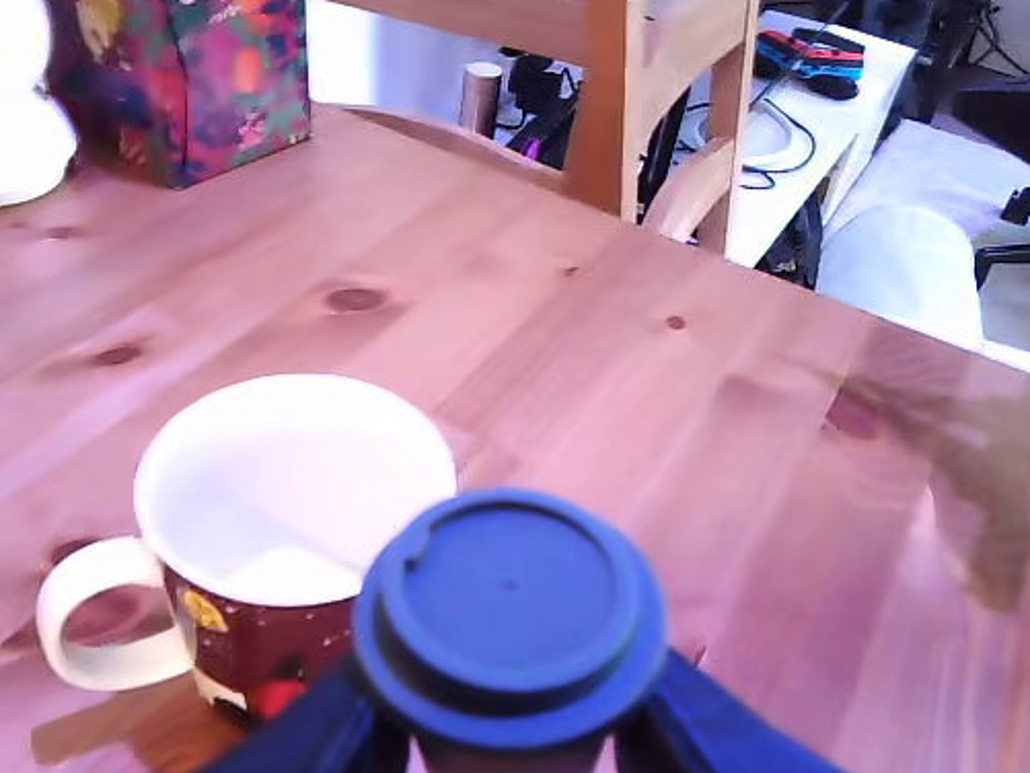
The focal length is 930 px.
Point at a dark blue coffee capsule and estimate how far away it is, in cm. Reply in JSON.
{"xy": [510, 626], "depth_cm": 9.5}
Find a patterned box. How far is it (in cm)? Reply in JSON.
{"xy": [186, 40], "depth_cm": 44.3}
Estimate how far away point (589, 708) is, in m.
0.090
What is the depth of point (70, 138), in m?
0.468
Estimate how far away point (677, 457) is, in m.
0.378
